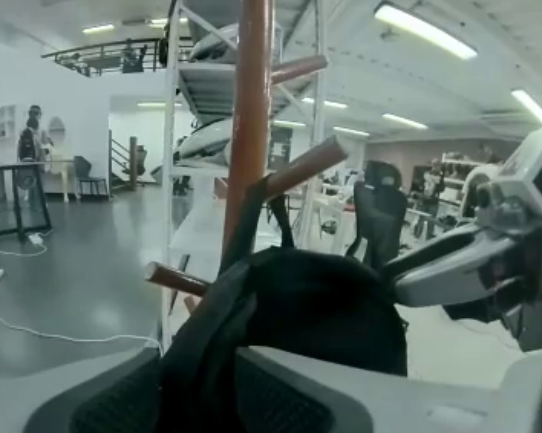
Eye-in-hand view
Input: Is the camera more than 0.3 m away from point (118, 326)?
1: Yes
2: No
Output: 1
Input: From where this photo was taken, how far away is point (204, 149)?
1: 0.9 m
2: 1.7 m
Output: 1
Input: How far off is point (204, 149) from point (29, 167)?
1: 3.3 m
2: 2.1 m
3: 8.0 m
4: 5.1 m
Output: 2
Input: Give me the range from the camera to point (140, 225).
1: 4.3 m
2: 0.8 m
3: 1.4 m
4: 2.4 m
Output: 4
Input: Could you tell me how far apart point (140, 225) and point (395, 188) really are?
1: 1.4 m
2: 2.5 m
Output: 2
